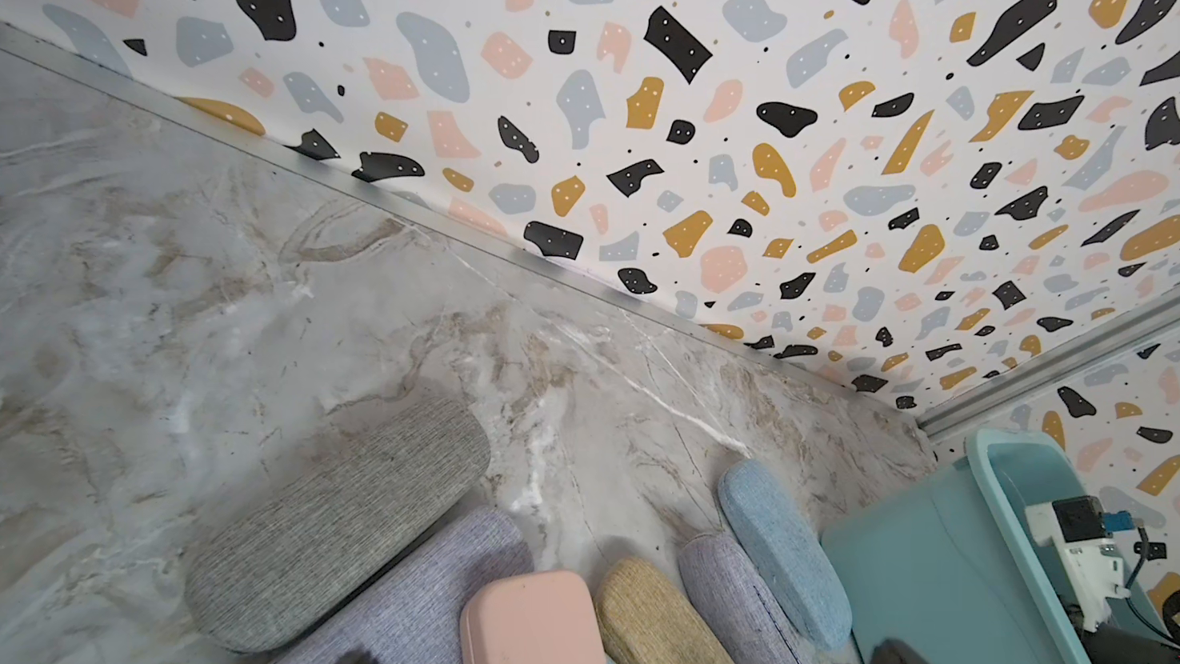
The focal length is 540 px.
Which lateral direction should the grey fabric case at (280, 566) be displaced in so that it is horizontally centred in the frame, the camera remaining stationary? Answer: Right.
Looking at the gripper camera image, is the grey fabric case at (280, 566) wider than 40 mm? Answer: Yes.
